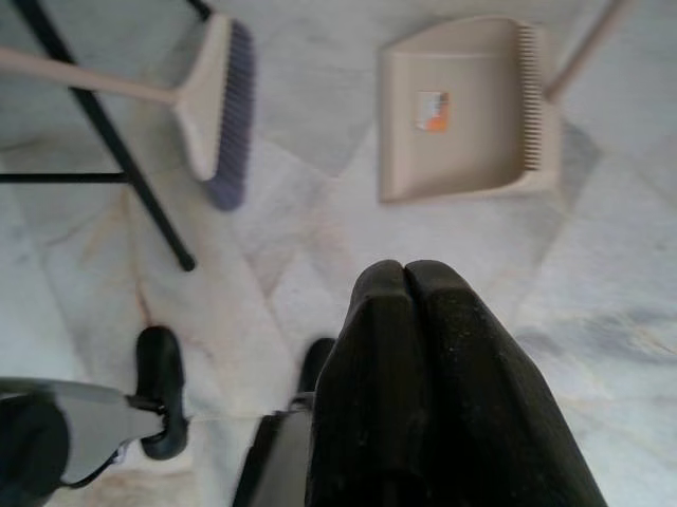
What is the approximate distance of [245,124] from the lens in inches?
26.70

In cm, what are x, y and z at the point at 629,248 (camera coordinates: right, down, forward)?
(43.1, -0.6, 62.6)

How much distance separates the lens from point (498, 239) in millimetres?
643

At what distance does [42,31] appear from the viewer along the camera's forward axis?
0.377 meters

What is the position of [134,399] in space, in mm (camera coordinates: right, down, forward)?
(-241, 175, 508)

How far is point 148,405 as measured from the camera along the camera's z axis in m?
0.527

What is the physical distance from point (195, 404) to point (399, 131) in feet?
1.723

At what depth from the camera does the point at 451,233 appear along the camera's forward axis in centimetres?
64.8

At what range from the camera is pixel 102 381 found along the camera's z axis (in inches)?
26.69

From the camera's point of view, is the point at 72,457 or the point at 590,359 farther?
the point at 590,359

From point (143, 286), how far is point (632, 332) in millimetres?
743

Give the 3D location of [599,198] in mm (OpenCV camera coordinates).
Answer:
(391, -82, 635)

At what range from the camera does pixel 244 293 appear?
0.667 meters

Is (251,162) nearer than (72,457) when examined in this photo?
No

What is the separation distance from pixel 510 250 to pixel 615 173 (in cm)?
19.6

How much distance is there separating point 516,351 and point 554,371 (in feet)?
2.118

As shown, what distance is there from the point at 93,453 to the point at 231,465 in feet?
0.940

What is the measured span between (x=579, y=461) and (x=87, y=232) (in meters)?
0.788

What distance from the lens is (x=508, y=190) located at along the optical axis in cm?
58.1

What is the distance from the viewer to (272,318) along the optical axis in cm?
65.9

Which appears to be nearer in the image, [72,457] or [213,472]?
[72,457]
